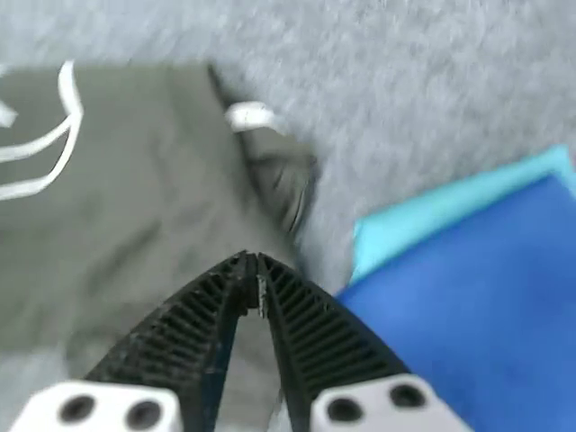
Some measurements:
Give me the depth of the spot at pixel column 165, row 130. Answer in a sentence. Along the camera's viewing axis, the spot at pixel column 165, row 130 is 219 mm out.
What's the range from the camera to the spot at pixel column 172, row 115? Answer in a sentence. The distance from the camera to the spot at pixel column 172, row 115 comes out to 217 mm.
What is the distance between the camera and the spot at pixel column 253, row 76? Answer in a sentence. The range from the camera to the spot at pixel column 253, row 76 is 216 mm.
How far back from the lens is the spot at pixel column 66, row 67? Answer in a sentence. By my estimate, the spot at pixel column 66, row 67 is 210 mm from the camera.
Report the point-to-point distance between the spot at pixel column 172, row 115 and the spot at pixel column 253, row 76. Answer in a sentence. The estimated distance from the spot at pixel column 253, row 76 to the spot at pixel column 172, row 115 is 48 mm.
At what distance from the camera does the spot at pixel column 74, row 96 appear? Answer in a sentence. The distance between the lens and the spot at pixel column 74, row 96 is 213 mm.
